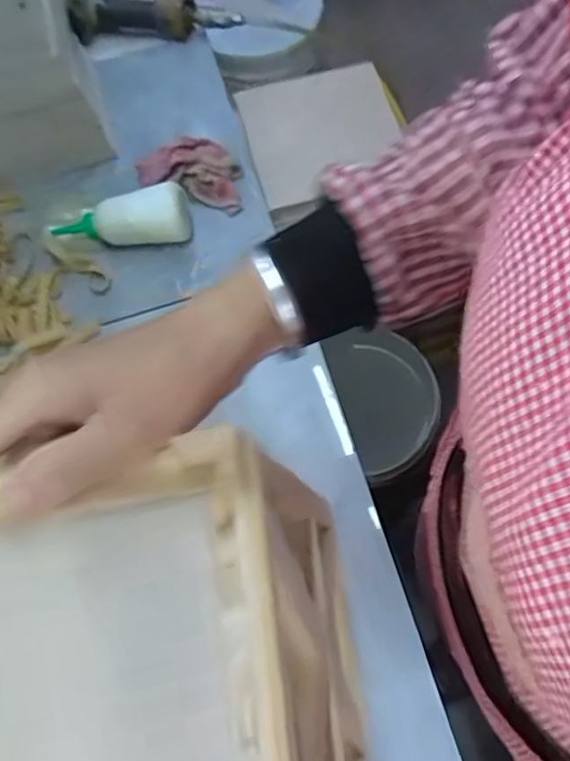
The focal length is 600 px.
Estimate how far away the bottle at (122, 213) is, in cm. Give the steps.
Endpoints: (49, 232), (188, 203)
Real size ≈ 16.4 cm
Apparent size = √((188 - 49)² + (232 - 203)²) = 142 px
Depth = focal length · real size / apparent size = 600 · 16.4 / 142 = 69.3 cm
